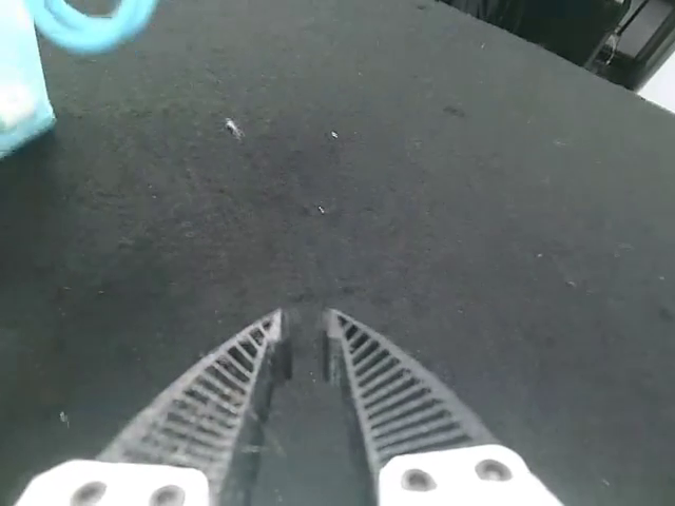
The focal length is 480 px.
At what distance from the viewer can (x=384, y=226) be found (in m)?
0.247

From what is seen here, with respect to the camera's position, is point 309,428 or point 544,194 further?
point 544,194

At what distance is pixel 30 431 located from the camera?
17.8 cm

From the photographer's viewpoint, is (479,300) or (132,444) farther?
(479,300)

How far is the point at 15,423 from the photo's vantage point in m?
0.178

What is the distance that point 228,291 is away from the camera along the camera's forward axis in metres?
0.219

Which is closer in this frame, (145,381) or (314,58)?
(145,381)

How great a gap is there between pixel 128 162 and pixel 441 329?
7.01 inches

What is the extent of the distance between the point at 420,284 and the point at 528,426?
0.252 ft

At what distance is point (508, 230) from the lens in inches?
10.12

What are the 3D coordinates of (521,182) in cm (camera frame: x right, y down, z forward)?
(11.0, -3.8, 27.6)

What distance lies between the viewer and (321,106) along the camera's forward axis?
11.29 inches

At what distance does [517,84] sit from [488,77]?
20 millimetres

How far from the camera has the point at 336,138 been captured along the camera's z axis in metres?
0.274

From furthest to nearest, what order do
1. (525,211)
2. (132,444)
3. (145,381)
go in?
1. (525,211)
2. (145,381)
3. (132,444)

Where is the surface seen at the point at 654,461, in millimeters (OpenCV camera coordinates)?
(139, 91, 205)

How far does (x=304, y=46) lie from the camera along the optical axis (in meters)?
0.314

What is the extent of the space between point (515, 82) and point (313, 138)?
15.2 centimetres

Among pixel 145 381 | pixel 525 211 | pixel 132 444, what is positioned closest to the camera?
pixel 132 444

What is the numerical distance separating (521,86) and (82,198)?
0.276 metres

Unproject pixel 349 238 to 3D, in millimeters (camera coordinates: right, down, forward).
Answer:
(10, -5, 240)

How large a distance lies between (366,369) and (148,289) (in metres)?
0.142

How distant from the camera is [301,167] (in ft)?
0.852
